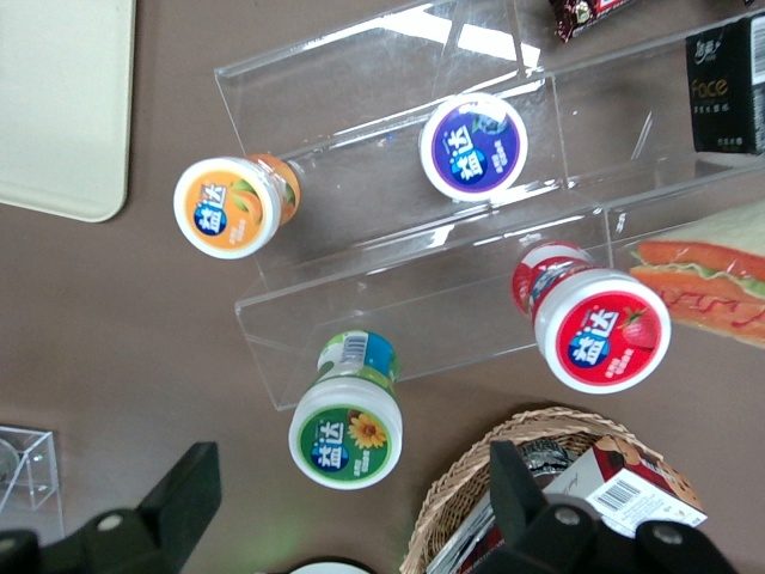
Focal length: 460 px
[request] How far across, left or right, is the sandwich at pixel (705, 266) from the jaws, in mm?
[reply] right 168
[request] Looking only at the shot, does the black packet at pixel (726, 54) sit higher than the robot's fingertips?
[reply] yes
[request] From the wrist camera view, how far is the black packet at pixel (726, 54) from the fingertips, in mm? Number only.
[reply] 291
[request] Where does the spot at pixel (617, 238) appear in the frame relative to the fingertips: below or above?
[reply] above
